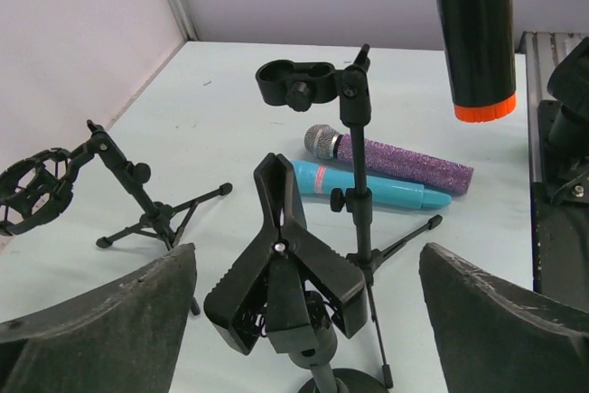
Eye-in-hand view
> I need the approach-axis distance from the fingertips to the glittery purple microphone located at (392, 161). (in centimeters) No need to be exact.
around 30cm
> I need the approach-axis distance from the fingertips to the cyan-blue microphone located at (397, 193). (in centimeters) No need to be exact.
around 25cm
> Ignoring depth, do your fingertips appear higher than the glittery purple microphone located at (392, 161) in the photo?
no
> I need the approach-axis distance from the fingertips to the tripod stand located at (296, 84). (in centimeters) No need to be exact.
around 14cm
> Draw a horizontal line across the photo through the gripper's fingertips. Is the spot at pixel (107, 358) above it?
no
